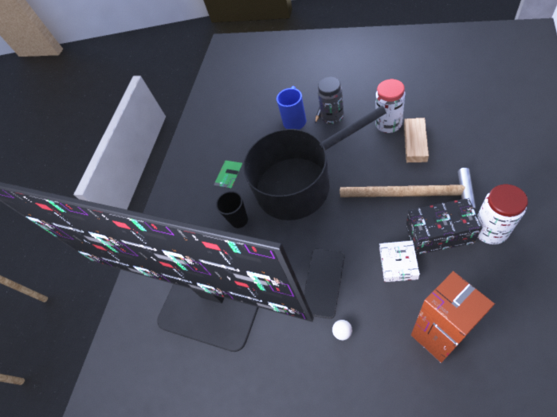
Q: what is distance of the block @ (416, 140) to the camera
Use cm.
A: ~99.4 centimeters
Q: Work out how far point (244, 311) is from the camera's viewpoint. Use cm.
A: ~86.7 centimeters
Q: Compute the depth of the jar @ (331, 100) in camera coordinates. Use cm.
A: ~103.1 centimeters
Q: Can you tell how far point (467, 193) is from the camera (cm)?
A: ~88.9 centimeters
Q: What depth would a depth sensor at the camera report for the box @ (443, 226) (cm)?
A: ~80.8 centimeters
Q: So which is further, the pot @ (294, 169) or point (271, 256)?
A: the pot @ (294, 169)
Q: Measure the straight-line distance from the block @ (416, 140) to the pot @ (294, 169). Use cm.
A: ~32.2 centimeters
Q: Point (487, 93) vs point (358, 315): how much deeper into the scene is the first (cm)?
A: ~23.9 centimeters
